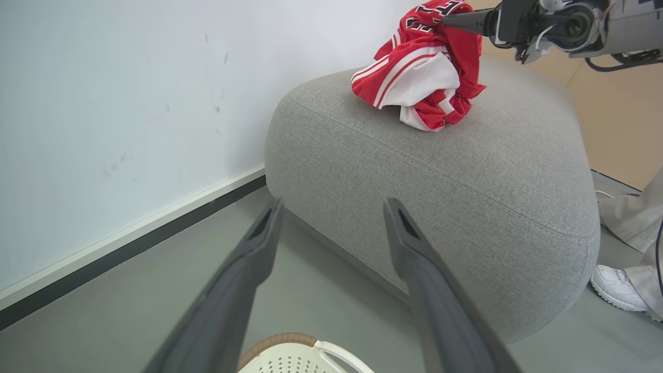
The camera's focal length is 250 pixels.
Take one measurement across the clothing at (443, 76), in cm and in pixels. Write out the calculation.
Actual size ≈ 15.8 cm
Endpoints: (394, 34), (470, 99)
Size in the image = sqrt((470 - 394)^2 + (99 - 34)^2) = 100 px
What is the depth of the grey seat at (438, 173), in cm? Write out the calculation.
Actual size ≈ 50.9 cm
Endpoints: (277, 105), (599, 241)
Size in the image = sqrt((599 - 277)^2 + (241 - 105)^2) = 350 px
Distance = focal length * actual size / size in the image = 250 * 50.9 / 350 = 36.4 cm
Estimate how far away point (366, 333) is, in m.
0.47
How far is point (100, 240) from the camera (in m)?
0.42
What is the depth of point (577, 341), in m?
0.51
